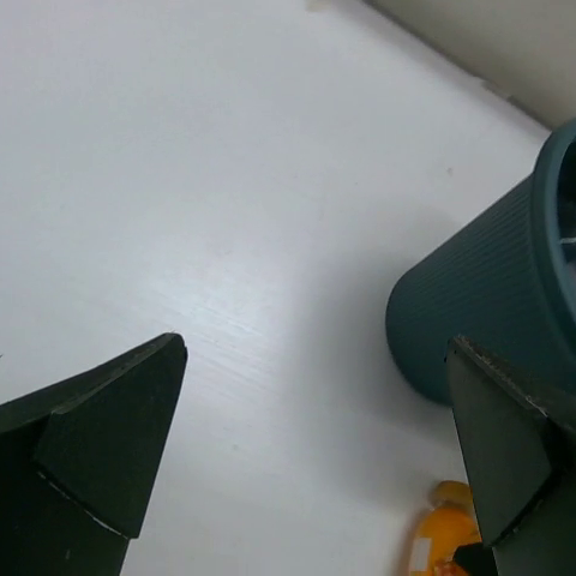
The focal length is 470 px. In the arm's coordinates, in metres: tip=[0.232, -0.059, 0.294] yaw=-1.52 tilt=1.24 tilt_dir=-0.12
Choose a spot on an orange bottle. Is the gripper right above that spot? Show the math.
Orange bottle: at (447, 528)
Spot straight below the gripper: (179, 408)
Error right in the picture ≈ 0.227 m
Error up in the picture ≈ -0.099 m
Picture right, in the arm's axes = (cos(yaw), sin(yaw)) = (cos(-1.52), sin(-1.52)) = (0.051, -0.999)
Picture up, in the arm's axes = (-sin(yaw), cos(yaw)) = (0.999, 0.051)
Move = error right × picture right + error up × picture up = 0.227 × (0.051, -0.999) + (-0.099) × (0.999, 0.051) = (-0.087, -0.232) m
Target = tip + move = (0.232, -0.059) + (-0.087, -0.232) = (0.145, -0.291) m
Length of the move = √((-0.087)² + (-0.232)²) = 0.248 m
Lined up (within 0.02 m)? 0.248 ≥ 0.02, so no
